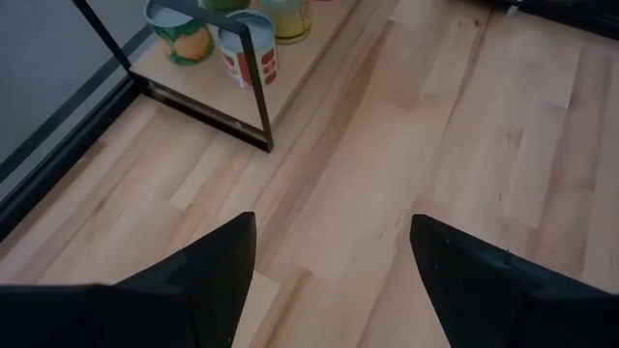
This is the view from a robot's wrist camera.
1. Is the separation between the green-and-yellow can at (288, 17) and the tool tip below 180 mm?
No
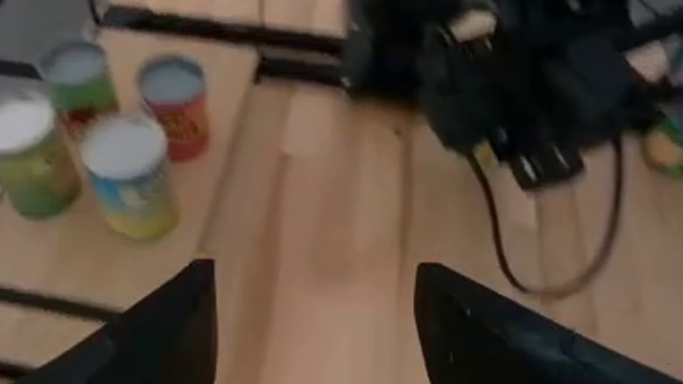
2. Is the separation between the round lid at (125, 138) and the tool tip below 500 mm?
Yes
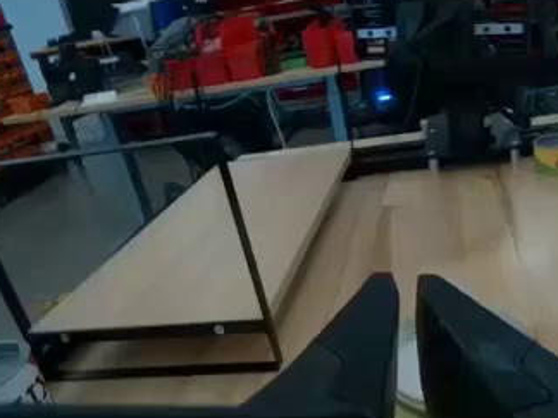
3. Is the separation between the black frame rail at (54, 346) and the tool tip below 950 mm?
Yes
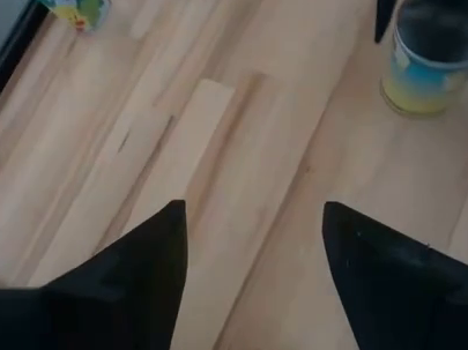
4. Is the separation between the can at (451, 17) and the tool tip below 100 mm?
No
